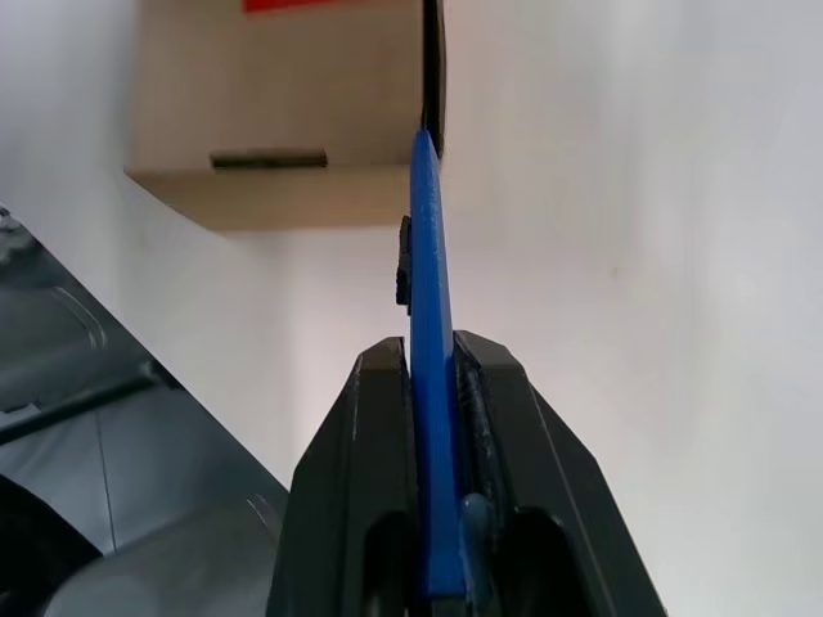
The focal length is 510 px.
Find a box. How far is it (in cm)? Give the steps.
Position in the image: (275, 121)
Edges: (134, 115), (440, 115)
Size in the image = 440 - 134 = 306 px
True size: about 9.7 cm
Depth = focal length * true size / size in the image = 510 * 9.7 / 306 = 16.2 cm
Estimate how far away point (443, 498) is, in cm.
6.3
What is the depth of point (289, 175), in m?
0.157
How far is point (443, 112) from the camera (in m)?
0.151
